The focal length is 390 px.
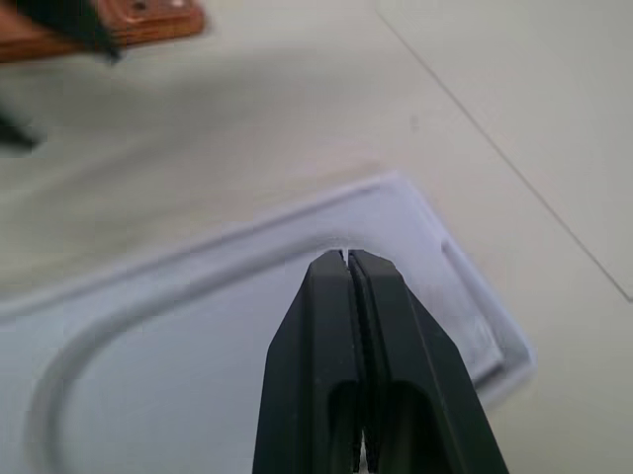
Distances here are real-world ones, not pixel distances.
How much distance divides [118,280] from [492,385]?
0.123 metres

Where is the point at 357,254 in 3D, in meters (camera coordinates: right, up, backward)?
(0.010, -0.004, -0.087)

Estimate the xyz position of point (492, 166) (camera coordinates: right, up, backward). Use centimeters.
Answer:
(9.7, 3.8, -20.8)

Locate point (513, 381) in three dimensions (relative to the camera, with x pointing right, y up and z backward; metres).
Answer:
(0.066, -0.047, -0.126)

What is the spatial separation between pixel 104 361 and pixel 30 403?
1.9 centimetres

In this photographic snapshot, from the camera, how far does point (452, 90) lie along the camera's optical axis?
0.239 m

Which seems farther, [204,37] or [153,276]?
[204,37]

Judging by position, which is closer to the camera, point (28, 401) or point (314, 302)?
point (314, 302)

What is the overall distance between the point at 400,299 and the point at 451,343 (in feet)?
0.037

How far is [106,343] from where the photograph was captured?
0.373 feet

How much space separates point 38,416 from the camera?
0.100m

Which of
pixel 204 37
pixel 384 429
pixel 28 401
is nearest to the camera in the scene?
pixel 384 429

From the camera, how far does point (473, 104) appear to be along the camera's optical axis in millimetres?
235

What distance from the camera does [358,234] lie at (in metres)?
0.149

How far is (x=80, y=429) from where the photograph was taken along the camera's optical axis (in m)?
0.101

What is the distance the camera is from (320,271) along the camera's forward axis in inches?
3.12

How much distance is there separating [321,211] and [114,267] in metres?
0.076

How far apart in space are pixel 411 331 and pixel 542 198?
0.579ft

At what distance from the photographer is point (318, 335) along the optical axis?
64 mm

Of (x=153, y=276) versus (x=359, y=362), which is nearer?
(x=359, y=362)

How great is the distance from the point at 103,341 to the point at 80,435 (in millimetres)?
25

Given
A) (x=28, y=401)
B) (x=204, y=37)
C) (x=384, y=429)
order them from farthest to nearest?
(x=204, y=37) > (x=28, y=401) > (x=384, y=429)

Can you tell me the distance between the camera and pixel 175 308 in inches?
4.70
